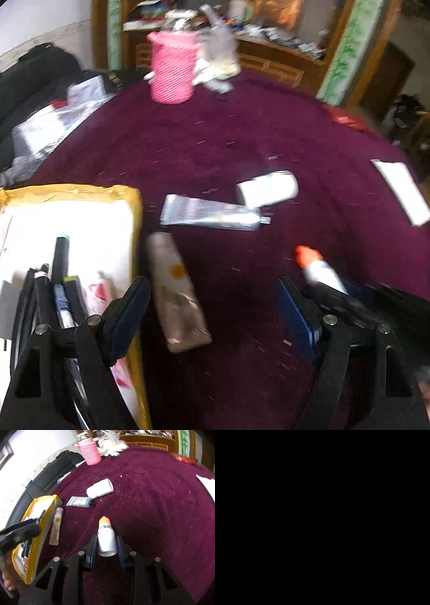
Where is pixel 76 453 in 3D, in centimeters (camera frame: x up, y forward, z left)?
(109.6, 103.5, 51.7)

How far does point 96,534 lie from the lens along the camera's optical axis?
0.151 metres

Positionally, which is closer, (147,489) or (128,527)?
(128,527)

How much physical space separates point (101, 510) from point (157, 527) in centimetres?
11.8

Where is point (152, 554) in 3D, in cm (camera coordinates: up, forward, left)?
(-5.7, 10.4, -7.0)

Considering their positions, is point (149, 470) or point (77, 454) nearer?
point (149, 470)

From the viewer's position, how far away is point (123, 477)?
0.718 feet

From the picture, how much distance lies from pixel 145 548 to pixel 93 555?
80 mm

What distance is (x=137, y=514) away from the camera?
14.8 cm

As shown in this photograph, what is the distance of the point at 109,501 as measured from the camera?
18.4 cm

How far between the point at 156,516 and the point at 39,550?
28.8 cm

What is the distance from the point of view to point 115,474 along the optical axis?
243 millimetres

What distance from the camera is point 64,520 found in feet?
0.649

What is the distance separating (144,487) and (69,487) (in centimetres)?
26.4

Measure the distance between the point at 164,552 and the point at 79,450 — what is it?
6.093ft

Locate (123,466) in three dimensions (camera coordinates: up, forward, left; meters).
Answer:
(0.186, 0.258, -0.061)

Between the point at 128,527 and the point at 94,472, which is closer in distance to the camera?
the point at 128,527

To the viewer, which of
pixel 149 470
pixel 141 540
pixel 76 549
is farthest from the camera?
pixel 149 470

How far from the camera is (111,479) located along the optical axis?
23.1cm

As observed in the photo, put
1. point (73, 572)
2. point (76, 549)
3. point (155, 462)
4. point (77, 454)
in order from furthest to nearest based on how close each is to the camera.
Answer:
point (77, 454)
point (155, 462)
point (76, 549)
point (73, 572)

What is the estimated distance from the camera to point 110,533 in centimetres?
11.5

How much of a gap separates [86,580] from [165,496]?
0.231 m

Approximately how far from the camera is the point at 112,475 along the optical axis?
243mm
